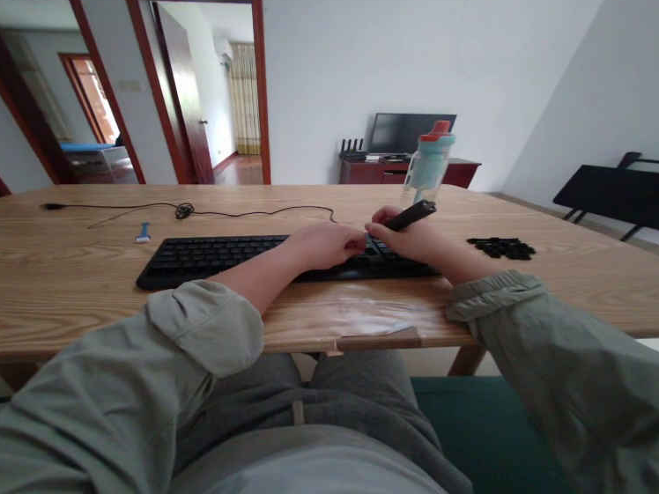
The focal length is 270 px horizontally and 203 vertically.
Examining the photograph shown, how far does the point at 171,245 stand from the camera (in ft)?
1.302

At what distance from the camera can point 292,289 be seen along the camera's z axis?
0.355m

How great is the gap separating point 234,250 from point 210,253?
35 millimetres

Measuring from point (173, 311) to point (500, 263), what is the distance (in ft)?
1.508

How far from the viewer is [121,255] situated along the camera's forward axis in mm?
393

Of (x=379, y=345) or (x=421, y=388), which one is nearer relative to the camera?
(x=379, y=345)

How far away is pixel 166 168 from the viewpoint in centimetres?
242.1

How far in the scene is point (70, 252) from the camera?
15.36 inches

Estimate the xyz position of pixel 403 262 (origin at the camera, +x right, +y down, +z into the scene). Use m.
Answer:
(0.106, 0.031, 0.416)

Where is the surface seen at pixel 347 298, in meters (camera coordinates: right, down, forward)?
(0.020, 0.085, 0.339)

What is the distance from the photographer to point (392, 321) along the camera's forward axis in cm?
30.6

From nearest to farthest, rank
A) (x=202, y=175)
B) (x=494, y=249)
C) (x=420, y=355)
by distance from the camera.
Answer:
(x=494, y=249) < (x=420, y=355) < (x=202, y=175)

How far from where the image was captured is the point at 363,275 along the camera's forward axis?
1.292 feet

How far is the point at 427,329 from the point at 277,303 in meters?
0.170

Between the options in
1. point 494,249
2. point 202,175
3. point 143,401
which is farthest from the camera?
point 202,175

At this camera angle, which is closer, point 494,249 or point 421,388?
point 494,249

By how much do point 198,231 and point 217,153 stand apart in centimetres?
454.0

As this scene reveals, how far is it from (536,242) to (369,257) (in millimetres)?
332

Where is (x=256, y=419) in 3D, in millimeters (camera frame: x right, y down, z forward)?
(-103, 321, 367)

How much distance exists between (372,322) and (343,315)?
0.032m

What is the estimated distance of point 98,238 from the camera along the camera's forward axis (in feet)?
1.443

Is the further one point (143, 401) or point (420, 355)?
point (420, 355)

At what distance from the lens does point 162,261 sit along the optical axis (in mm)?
359
